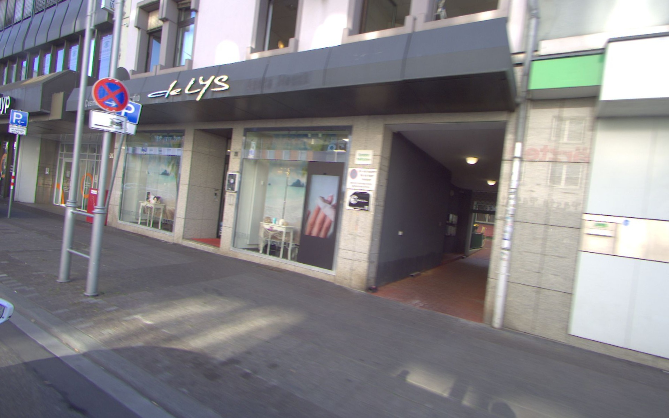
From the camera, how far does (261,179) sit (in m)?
8.61

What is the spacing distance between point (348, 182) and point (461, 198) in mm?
10672

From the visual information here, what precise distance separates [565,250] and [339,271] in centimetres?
362

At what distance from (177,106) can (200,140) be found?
1.96 metres

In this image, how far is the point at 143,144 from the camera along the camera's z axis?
13.4m

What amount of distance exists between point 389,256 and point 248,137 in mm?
4304

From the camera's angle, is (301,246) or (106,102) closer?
(106,102)

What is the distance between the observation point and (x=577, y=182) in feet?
15.4

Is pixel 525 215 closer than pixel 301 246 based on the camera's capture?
Yes

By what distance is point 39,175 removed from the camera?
53.4 ft

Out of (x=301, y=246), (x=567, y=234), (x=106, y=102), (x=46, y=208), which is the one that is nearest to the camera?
(x=106, y=102)

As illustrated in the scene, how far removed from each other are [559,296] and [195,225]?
838 centimetres

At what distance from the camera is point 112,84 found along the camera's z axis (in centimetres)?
441

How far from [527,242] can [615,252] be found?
39.4 inches

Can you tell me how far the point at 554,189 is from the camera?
4837 mm

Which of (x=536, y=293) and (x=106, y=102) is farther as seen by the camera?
(x=536, y=293)

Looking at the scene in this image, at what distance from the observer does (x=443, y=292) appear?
719cm

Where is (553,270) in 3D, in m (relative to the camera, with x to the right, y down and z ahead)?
(3.04, 0.71, 4.80)

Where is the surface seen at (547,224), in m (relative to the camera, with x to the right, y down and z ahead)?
(2.99, 0.08, 4.87)

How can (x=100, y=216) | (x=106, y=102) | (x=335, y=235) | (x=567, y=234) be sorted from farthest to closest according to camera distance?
(x=100, y=216) > (x=335, y=235) > (x=567, y=234) > (x=106, y=102)

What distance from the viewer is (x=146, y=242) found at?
8996 millimetres

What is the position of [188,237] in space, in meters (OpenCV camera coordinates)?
(-3.97, 0.50, 9.24)

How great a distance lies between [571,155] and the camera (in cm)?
475
